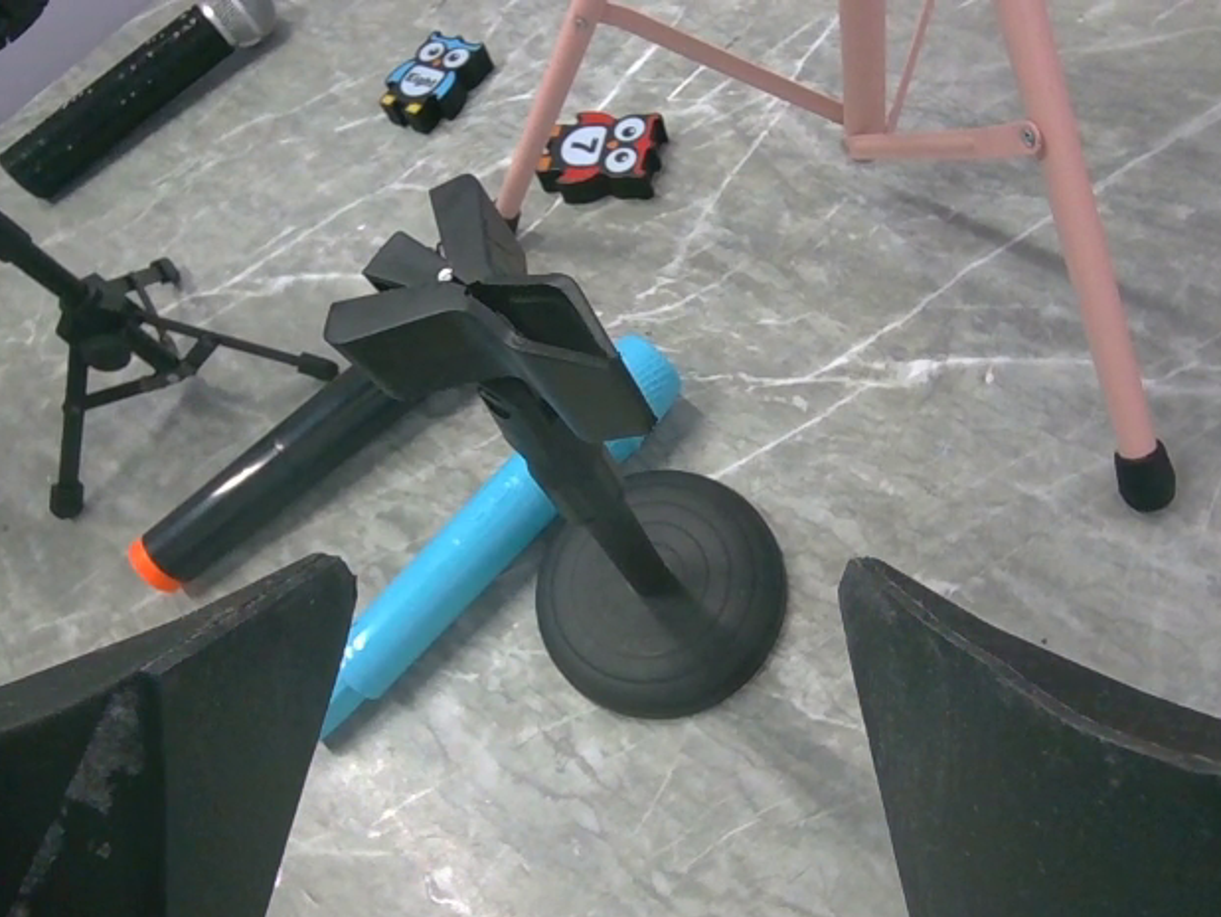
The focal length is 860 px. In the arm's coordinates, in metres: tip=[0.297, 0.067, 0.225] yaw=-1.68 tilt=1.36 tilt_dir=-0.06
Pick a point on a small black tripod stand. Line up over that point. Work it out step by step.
Small black tripod stand: pixel (660, 582)
Going straight down, the gripper lands at: (751, 769)
Error right in the image ≈ -0.029 m
Error up in the image ≈ 0.071 m
Image right, in the arm's axes = (cos(yaw), sin(yaw)) = (cos(-1.68), sin(-1.68)) = (-0.109, -0.994)
Image up, in the arm's axes = (-sin(yaw), cos(yaw)) = (0.994, -0.109)
Move = error right × image right + error up × image up = -0.029 × (-0.109, -0.994) + 0.071 × (0.994, -0.109) = (0.074, 0.021) m
Goal = tip + move = (0.297, 0.067) + (0.074, 0.021) = (0.371, 0.088) m
Length of the move = √(0.074² + 0.021²) = 0.077 m
Lined up to begin with (within 0.02 m)? 0.077 ≥ 0.02, so no
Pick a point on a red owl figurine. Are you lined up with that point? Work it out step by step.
Red owl figurine: pixel (597, 163)
Going straight down, the gripper lands at: (751, 769)
Error right in the image ≈ -0.061 m
Error up in the image ≈ 0.324 m
Image right, in the arm's axes = (cos(yaw), sin(yaw)) = (cos(-1.68), sin(-1.68)) = (-0.109, -0.994)
Image up, in the arm's axes = (-sin(yaw), cos(yaw)) = (0.994, -0.109)
Move = error right × image right + error up × image up = -0.061 × (-0.109, -0.994) + 0.324 × (0.994, -0.109) = (0.329, 0.025) m
Goal = tip + move = (0.297, 0.067) + (0.329, 0.025) = (0.626, 0.092) m
Length of the move = √(0.329² + 0.025²) = 0.330 m
Lined up (within 0.02 m)? 0.330 ≥ 0.02, so no
